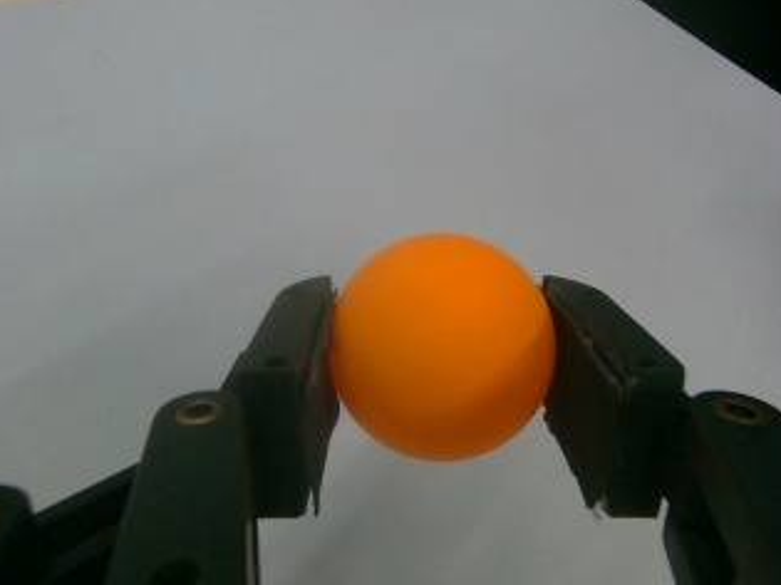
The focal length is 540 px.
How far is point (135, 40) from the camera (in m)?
0.25
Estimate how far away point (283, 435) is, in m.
0.07
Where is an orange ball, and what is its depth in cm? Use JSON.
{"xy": [445, 335], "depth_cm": 7.3}
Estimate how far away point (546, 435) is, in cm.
19.1
